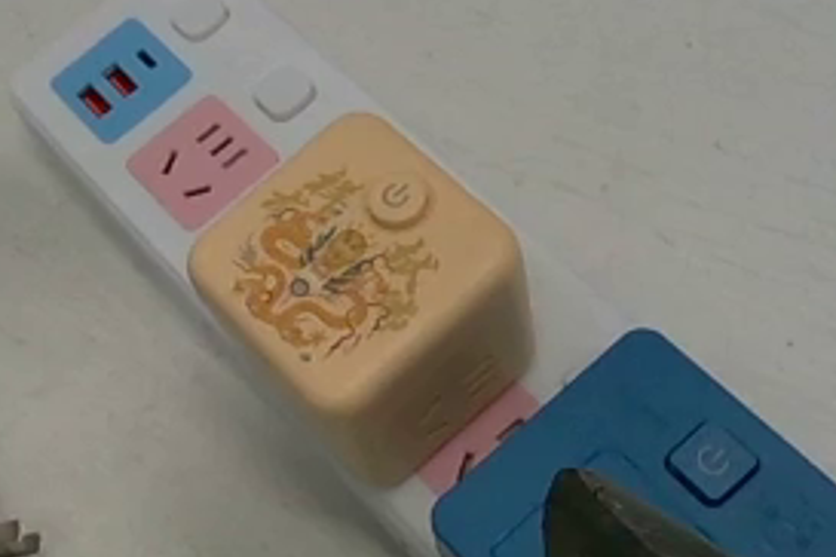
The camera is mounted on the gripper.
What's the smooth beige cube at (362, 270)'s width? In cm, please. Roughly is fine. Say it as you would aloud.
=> Seven centimetres
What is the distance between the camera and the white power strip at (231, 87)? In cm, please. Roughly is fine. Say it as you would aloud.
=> Thirty-five centimetres
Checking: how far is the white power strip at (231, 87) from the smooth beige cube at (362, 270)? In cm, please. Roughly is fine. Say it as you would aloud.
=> Twelve centimetres
